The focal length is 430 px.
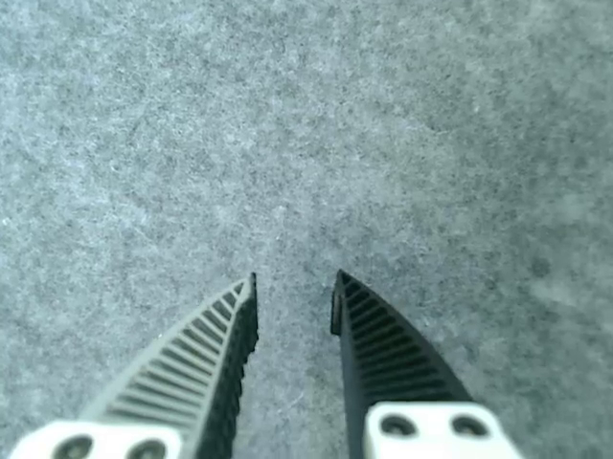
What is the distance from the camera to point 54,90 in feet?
0.489

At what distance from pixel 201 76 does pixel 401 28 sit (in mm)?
70

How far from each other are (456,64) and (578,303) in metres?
0.091

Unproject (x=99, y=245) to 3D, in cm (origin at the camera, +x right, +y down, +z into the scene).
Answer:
(-7.2, 0.5, 15.0)

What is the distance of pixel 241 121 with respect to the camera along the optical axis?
148 millimetres

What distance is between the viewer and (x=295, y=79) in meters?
0.147

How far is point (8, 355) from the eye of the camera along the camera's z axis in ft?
0.495

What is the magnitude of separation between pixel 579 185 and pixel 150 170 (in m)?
0.146

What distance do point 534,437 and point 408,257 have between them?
76 mm

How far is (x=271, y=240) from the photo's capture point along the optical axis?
0.488 feet

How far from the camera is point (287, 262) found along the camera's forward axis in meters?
0.149

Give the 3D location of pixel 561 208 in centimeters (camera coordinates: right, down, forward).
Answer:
(8.6, -0.7, 14.6)

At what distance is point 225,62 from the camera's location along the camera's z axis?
14.8 cm

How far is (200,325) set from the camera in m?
0.103

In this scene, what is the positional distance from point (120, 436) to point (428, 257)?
0.359ft

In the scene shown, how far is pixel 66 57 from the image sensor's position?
5.85 inches

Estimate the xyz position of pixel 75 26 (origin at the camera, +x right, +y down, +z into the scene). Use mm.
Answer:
(-79, -70, 148)

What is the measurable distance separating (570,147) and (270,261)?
0.108 m
